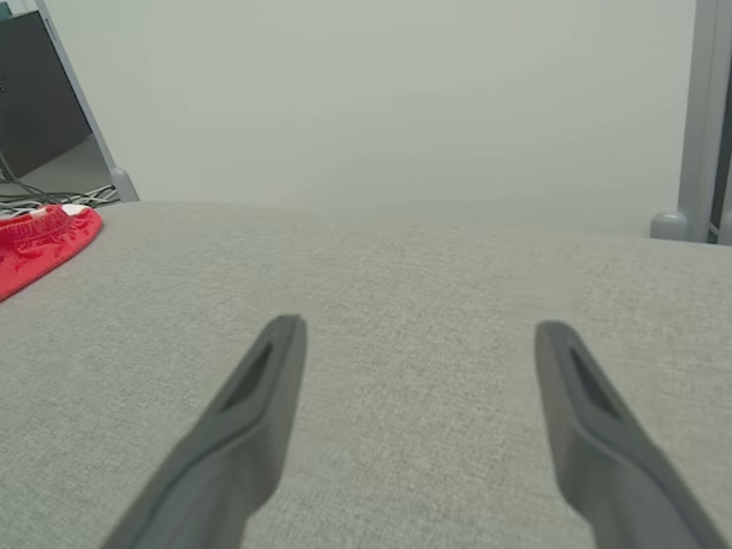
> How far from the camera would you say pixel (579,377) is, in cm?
9.1 cm, roughly.
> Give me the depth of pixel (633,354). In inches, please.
Pixel (633,354) sits about 10.4 in away.
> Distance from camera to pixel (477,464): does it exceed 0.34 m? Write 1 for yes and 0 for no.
0
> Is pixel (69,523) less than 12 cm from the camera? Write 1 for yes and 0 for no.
0
